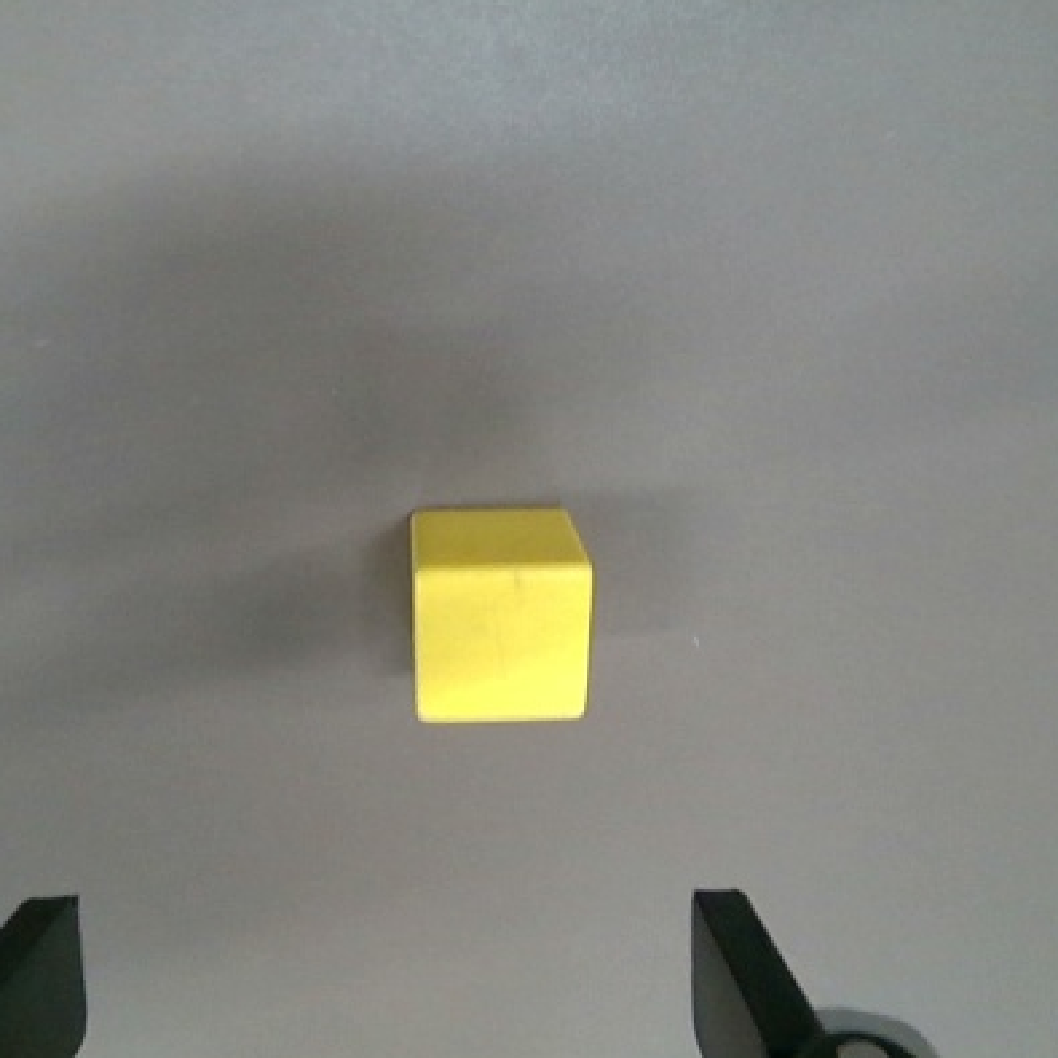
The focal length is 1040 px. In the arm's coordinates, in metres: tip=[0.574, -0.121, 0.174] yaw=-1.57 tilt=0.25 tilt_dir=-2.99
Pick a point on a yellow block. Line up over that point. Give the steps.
Yellow block: at (499, 571)
Where the gripper would land: (395, 526)
Error right in the picture ≈ 0.029 m
Error up in the picture ≈ 0.003 m
Picture right, in the arm's axes = (cos(yaw), sin(yaw)) = (cos(-1.57), sin(-1.57)) = (0.001, -1.000)
Picture up, in the arm's axes = (-sin(yaw), cos(yaw)) = (1.000, 0.001)
Move = error right × picture right + error up × picture up = 0.029 × (0.001, -1.000) + 0.003 × (1.000, 0.001) = (0.003, -0.029) m
Target = tip + move = (0.574, -0.121) + (0.003, -0.029) = (0.577, -0.150) m
Length of the move = √(0.003² + (-0.029)²) = 0.029 m
Lined up before the move (within 0.02 m)? 0.029 ≥ 0.02, so no
